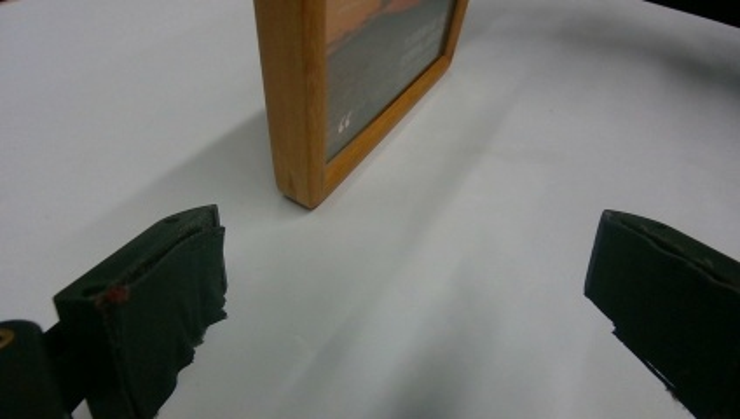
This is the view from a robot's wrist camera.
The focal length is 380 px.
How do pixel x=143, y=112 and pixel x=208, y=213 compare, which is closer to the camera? Pixel x=208, y=213
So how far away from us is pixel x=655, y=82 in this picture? ~294 mm
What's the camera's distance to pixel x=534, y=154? ~220 mm
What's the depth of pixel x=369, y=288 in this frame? ~153 mm
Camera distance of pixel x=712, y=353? ~63 mm
